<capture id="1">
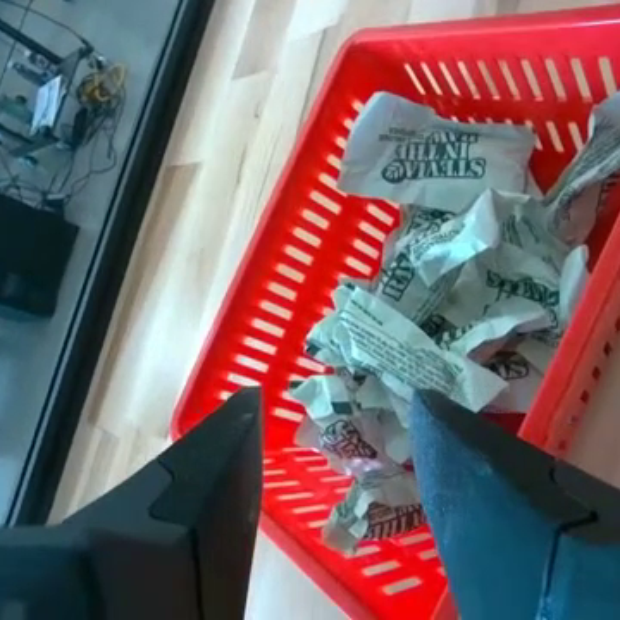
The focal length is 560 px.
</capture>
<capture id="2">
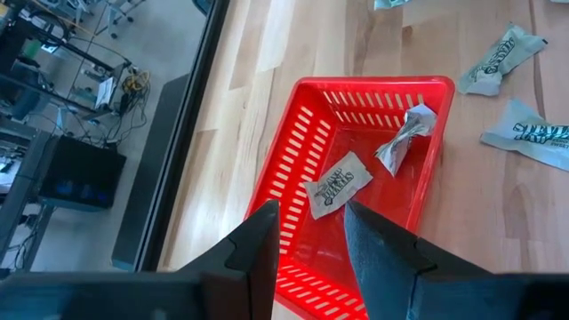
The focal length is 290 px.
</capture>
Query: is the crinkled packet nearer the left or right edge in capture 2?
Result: Right
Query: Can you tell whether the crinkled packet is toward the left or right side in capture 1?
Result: Right
